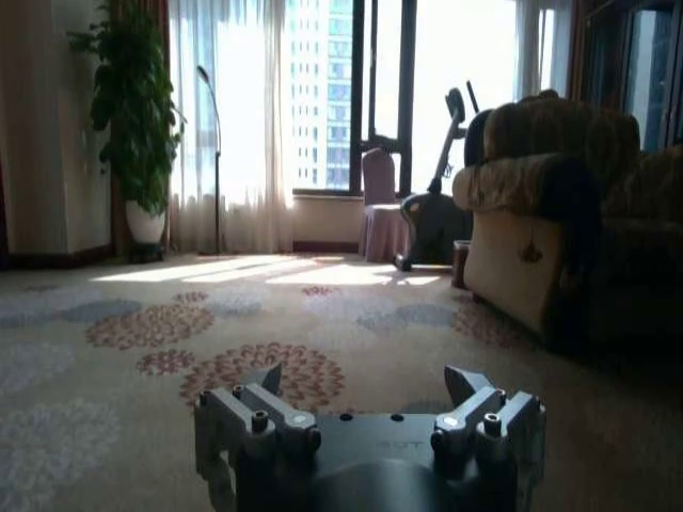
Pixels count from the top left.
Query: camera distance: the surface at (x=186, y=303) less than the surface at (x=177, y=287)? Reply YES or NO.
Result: YES
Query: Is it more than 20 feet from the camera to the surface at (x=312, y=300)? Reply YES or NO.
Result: NO
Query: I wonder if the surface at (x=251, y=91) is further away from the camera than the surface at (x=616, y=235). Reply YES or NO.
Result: YES
